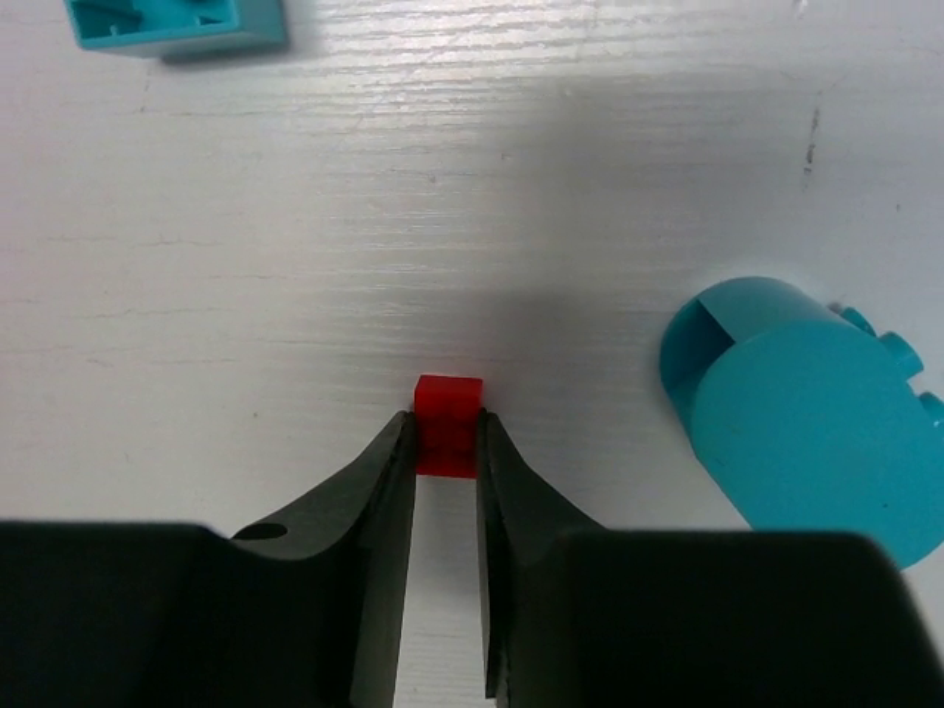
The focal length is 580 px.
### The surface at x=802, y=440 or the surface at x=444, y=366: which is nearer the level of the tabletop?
the surface at x=444, y=366

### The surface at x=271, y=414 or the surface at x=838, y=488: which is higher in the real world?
the surface at x=838, y=488

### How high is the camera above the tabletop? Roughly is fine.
approx. 132 mm

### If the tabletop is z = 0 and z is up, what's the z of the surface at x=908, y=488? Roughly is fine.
approx. 31 mm

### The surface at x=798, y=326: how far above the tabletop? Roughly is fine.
approx. 31 mm

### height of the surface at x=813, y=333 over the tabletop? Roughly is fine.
approx. 31 mm

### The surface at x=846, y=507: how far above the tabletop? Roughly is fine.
approx. 32 mm

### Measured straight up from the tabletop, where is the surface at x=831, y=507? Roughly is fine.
approx. 31 mm

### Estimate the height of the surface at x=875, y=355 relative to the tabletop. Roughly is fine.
approx. 31 mm

